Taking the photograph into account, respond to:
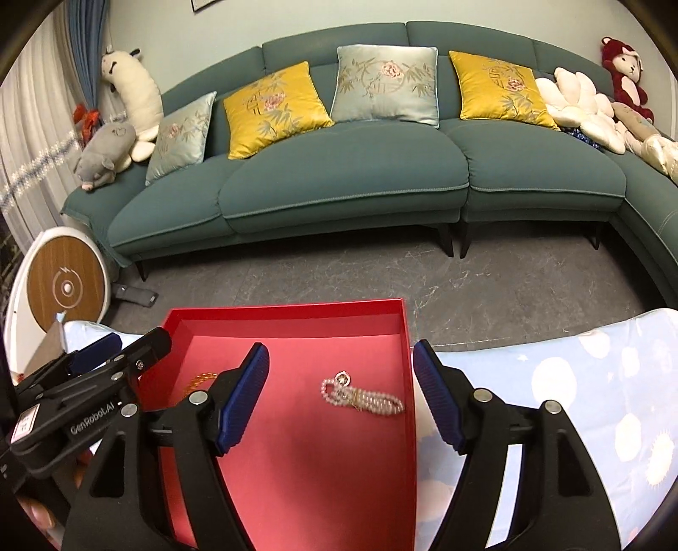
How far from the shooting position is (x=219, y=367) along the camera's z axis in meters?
0.235

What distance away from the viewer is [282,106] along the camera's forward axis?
83.9 centimetres

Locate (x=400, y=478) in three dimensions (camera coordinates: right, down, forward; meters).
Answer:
(0.043, 0.145, 0.140)

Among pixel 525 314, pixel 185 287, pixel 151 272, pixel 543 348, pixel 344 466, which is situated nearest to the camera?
pixel 344 466

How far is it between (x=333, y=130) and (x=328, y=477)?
3.064 ft

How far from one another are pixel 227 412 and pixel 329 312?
0.157 meters

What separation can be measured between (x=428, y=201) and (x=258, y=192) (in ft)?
1.497

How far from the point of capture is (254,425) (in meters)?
0.189

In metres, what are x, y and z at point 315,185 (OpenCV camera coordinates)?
(-0.060, -0.228, 0.637)

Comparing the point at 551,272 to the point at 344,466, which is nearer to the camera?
the point at 344,466

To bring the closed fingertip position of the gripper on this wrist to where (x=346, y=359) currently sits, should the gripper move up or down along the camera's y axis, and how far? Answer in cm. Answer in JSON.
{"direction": "down", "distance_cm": 3.8}

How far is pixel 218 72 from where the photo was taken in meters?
0.955

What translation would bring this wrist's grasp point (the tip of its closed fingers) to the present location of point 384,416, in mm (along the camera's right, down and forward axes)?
(34, 73, 50)

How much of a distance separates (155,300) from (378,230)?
1.037 metres

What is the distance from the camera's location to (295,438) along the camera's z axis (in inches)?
6.96

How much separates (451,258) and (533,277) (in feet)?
0.999

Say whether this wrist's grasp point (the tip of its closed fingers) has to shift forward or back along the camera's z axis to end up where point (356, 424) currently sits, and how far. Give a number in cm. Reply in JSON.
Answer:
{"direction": "forward", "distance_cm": 5.0}

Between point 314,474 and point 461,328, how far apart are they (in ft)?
1.988

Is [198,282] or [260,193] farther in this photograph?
[198,282]

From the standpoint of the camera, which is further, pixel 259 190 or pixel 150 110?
pixel 150 110

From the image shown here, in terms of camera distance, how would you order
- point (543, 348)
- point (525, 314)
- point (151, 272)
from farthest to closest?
point (151, 272)
point (525, 314)
point (543, 348)

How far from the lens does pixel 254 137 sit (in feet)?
2.819

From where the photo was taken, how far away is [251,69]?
948mm

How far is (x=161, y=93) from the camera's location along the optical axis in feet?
3.471

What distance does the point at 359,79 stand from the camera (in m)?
0.790

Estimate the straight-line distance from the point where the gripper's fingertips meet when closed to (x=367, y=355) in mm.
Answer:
101

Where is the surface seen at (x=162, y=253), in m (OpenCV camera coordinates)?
(-0.706, -0.086, 0.868)
